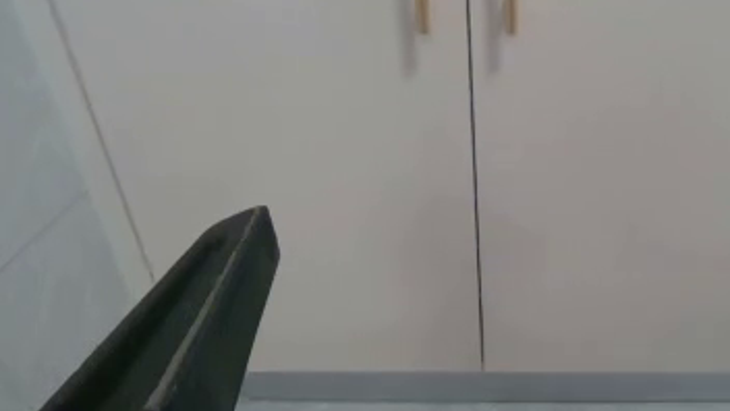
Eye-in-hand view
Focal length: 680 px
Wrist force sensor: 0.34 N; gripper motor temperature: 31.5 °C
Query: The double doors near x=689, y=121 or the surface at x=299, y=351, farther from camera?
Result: the surface at x=299, y=351
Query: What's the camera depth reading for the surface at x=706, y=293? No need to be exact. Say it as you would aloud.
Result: seven hundred sixty-nine millimetres
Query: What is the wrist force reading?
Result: 0.34 N
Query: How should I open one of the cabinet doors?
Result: Grip its handle firmly and pull it gently towards you.
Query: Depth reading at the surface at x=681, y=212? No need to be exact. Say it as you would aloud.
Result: seven hundred eighteen millimetres
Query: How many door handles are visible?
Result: Two door handles are visible.
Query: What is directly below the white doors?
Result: A grey strip
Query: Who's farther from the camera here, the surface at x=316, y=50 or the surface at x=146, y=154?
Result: the surface at x=146, y=154
